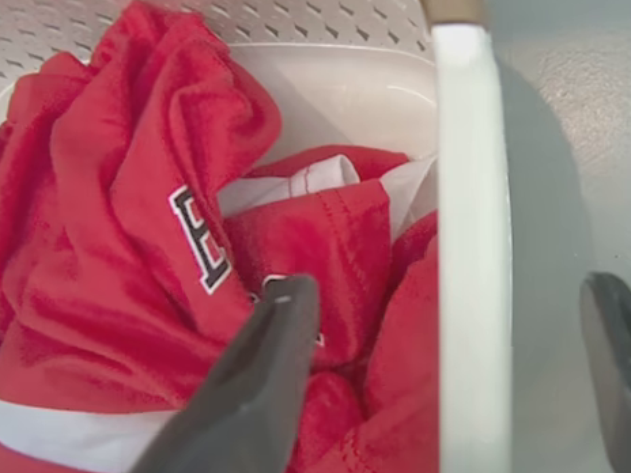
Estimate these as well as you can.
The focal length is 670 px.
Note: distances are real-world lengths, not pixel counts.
**how far is it pixel column 163, row 173 to pixel column 176, row 359
No need to be exact. Write numbers in words.**
four centimetres

**Depth of pixel column 403, row 188 from the viewer? No need to be exact. Write numbers in words.**
eighteen centimetres

**From this vantage point, how far off is pixel column 347, row 364? No need to be exact. Write numbers in words.**
seventeen centimetres

**Let me know the depth of pixel column 176, row 359. No need to be exact. Write numbers in words.**
seventeen centimetres

**For this image, determine the depth of pixel column 293, row 220. No need to be exact. Write numbers in words.**
seventeen centimetres

**Find the distance between pixel column 185, row 282 and the camera. No need to be exact. Write numbers in words.**
sixteen centimetres

